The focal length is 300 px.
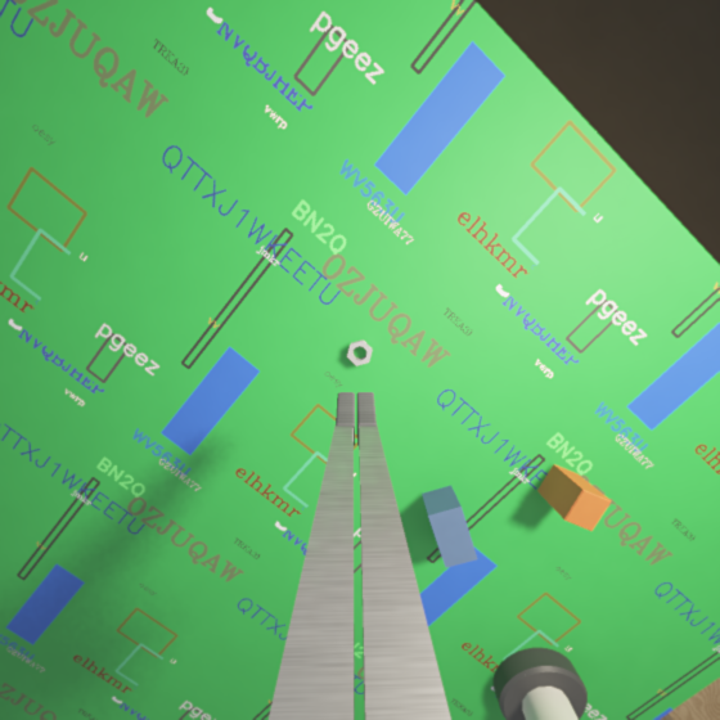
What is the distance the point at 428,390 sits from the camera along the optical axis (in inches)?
10.84

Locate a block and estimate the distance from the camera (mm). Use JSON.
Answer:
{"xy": [449, 526], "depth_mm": 265}

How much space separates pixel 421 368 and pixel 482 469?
0.380 feet

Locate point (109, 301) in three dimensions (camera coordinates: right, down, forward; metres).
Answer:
(-0.219, -0.051, 0.267)

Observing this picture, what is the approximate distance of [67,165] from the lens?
9.73 inches

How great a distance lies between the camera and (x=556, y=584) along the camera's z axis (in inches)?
12.19

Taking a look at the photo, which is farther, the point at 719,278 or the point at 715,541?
the point at 715,541

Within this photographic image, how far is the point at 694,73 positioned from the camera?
0.375 m

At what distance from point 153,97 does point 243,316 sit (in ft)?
0.588

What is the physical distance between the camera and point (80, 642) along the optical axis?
33.6cm

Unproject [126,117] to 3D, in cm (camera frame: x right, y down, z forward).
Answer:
(-18.4, -19.1, 24.0)

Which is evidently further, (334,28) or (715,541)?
(715,541)

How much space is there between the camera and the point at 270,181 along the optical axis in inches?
9.70

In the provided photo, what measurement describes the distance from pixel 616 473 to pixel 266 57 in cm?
46.2

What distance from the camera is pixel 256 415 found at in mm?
283

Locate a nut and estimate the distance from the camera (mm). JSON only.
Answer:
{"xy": [355, 359], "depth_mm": 261}

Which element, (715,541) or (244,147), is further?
(715,541)

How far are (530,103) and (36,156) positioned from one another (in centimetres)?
39.3

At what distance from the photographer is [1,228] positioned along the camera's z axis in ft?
0.844
